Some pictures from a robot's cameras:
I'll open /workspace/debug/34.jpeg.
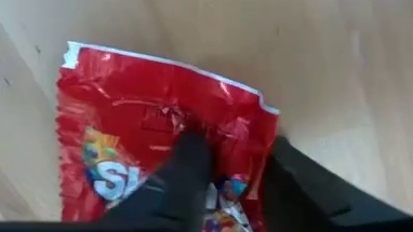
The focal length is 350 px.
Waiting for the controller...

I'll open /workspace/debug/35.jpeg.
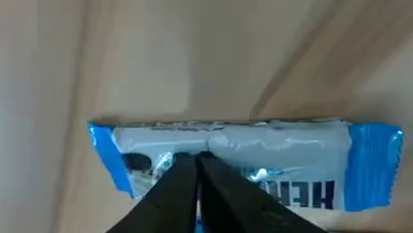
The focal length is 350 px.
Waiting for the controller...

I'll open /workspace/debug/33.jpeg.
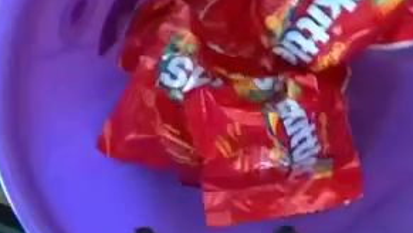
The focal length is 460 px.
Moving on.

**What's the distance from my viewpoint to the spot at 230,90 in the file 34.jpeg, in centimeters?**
8.5 cm

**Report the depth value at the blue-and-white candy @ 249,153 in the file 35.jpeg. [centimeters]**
10.6 cm

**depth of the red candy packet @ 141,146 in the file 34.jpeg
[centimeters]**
9.2 cm

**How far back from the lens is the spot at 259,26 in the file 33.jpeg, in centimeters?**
17.3 cm

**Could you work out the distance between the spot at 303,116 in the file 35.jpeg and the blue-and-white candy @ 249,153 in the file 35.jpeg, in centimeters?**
1.9 cm

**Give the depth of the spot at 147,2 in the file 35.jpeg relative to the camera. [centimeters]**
8.9 cm

